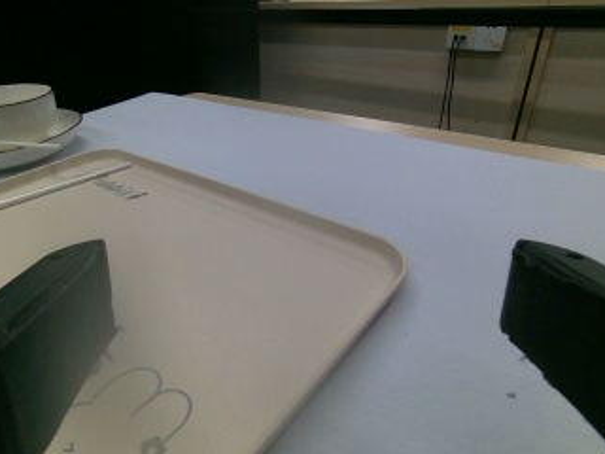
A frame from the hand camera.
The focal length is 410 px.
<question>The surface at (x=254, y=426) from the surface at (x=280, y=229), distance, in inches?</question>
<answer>I get 6.2 in.</answer>
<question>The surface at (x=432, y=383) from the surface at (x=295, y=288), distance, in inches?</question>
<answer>I get 3.6 in.</answer>
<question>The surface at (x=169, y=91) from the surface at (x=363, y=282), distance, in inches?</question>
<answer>I get 36.7 in.</answer>
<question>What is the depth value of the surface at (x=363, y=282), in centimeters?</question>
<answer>25.8 cm, roughly.</answer>
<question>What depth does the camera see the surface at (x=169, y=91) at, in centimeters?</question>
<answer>About 102.0 cm from the camera.</answer>
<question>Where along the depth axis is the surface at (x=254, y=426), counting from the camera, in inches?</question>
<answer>The surface at (x=254, y=426) sits about 6.9 in away.</answer>
